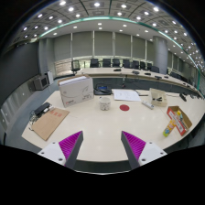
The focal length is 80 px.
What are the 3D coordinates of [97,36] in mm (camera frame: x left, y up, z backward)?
(333, 4218, -3857)

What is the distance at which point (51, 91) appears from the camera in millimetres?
2948

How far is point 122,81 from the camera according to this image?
2.25 metres

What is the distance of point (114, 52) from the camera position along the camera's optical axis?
4663 mm

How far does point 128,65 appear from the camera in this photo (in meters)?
4.62

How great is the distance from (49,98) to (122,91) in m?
0.93

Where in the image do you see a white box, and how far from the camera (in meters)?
[76, 90], 0.684 meters

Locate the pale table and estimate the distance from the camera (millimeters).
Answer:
[101, 123], 549 millimeters

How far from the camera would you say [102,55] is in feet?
15.29

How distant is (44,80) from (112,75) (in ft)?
11.20

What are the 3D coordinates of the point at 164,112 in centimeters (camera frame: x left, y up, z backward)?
(-61.7, -9.8, -61.7)

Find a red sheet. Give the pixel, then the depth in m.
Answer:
(124, 107), 0.704 m

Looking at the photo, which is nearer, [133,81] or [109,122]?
[109,122]

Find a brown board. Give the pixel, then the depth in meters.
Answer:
(50, 122), 0.534 meters

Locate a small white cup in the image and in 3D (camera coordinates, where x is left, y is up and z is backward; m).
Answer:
(104, 104), at (-0.017, -0.020, -0.636)

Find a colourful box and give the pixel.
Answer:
(178, 119)

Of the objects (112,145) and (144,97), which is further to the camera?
(144,97)

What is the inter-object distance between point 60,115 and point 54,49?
548.5cm

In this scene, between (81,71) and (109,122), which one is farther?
(81,71)

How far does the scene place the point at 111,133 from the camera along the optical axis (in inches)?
18.78

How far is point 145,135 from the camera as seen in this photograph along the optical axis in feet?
1.43

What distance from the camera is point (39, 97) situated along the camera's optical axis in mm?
2521

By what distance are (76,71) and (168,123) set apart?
4.77 metres
